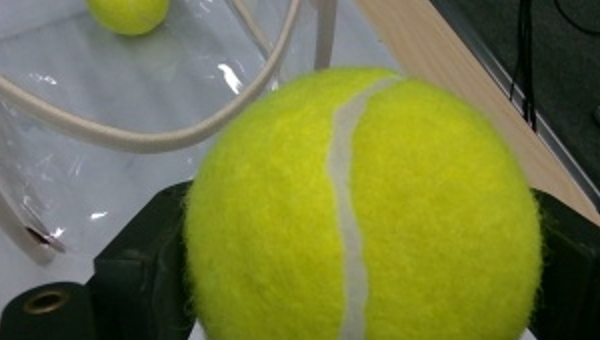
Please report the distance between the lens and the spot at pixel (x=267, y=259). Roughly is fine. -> Roughly 6 centimeters from the viewpoint.
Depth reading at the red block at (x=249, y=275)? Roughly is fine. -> I don't see a red block.
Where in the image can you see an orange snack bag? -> I can't tell, because I don't see any orange snack bag.
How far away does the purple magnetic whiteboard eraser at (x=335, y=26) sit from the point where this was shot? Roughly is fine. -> I can't find the purple magnetic whiteboard eraser in this picture.
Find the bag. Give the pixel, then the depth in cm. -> (x=41, y=115), 13 centimeters
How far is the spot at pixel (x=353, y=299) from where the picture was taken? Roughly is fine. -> Looks like 6 centimeters.
